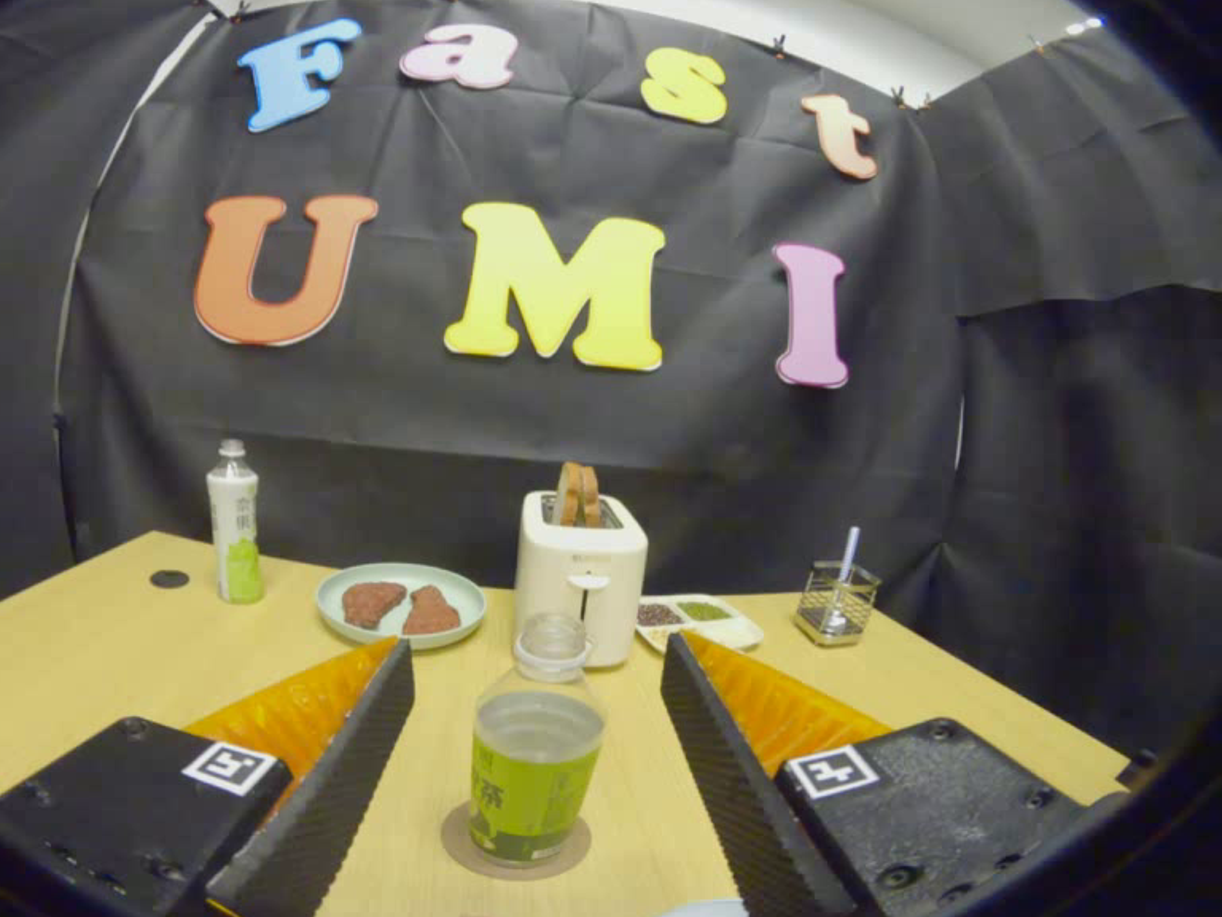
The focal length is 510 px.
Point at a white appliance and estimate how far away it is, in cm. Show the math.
Location: (579, 569)
Endpoints: (516, 574), (641, 584)
Span in the image = sqrt((641 - 516)^2 + (584 - 574)^2) = 125 px
Physical span ≈ 11.8 cm
Depth = focal length * physical span / span in the image = 510 * 11.8 / 125 = 48.1 cm
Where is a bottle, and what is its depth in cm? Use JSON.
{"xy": [538, 733], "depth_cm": 17.3}
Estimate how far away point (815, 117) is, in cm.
80.1
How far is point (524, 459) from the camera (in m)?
0.760
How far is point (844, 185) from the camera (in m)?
0.808
